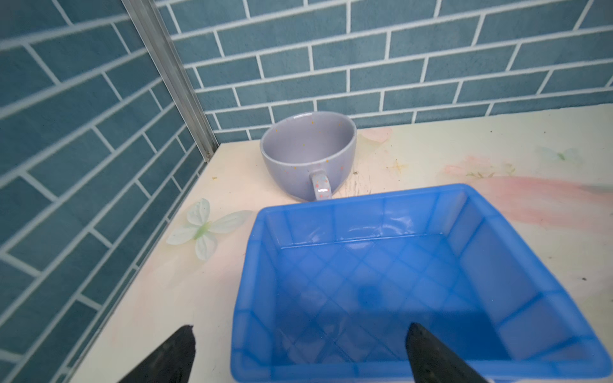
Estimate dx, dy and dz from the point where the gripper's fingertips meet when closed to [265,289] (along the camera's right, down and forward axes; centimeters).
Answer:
(-3.1, 2.0, 8.8)

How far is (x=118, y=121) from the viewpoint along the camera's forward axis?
1.022 feet

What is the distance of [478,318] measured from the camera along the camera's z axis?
0.554ft

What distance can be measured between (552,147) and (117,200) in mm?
605

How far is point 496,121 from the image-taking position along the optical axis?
0.345m

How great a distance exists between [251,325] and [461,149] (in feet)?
1.151

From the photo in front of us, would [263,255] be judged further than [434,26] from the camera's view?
No

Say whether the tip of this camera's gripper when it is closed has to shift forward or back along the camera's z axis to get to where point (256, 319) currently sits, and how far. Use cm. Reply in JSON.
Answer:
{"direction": "forward", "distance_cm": 6.3}

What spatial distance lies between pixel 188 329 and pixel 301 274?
0.136 metres

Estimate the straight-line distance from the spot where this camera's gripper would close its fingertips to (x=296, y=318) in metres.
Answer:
0.108

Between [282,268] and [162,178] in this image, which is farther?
[162,178]

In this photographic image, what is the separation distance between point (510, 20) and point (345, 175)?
0.320 meters

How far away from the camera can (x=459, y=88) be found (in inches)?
14.20

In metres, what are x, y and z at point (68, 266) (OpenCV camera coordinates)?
(-0.270, 0.071, 0.248)

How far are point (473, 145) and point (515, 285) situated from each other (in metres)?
0.241

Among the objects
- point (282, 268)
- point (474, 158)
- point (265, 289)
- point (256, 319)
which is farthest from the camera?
point (474, 158)

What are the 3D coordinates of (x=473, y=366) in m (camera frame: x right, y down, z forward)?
(0.092, 0.083, 0.114)

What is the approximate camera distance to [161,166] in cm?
38.4

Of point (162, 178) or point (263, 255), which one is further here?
point (162, 178)

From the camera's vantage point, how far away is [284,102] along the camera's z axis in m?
0.395

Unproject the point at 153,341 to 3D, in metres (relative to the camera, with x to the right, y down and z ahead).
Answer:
(-0.143, 0.127, 0.206)

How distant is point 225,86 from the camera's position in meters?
0.390

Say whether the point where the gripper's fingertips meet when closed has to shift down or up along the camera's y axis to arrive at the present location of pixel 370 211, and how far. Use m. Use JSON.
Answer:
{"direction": "up", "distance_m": 0.040}

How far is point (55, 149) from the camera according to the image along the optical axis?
243 mm

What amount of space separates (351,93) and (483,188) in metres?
0.241

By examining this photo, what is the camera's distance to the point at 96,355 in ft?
0.678

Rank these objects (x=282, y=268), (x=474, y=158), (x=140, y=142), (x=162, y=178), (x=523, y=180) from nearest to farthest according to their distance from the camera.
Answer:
1. (x=282, y=268)
2. (x=523, y=180)
3. (x=474, y=158)
4. (x=140, y=142)
5. (x=162, y=178)
